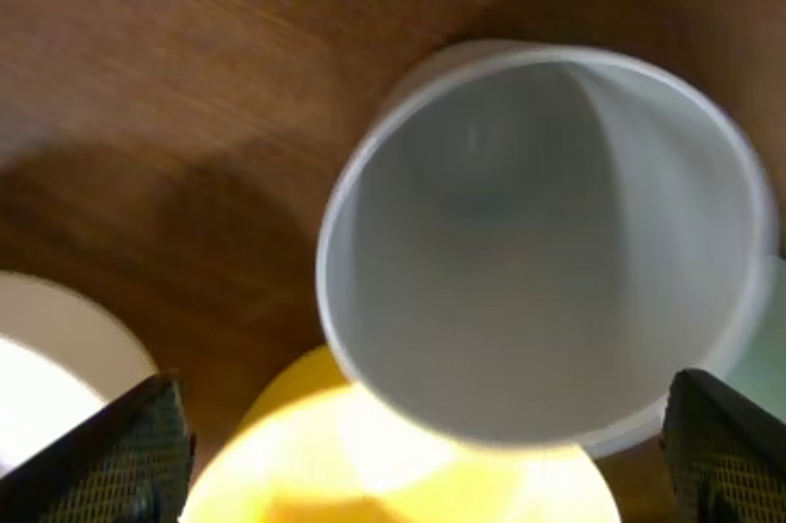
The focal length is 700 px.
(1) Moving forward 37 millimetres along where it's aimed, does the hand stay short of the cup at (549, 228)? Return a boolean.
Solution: True
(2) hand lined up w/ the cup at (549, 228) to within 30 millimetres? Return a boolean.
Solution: False
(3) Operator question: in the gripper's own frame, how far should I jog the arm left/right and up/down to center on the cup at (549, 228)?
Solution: 31 millimetres to the right / 26 millimetres down
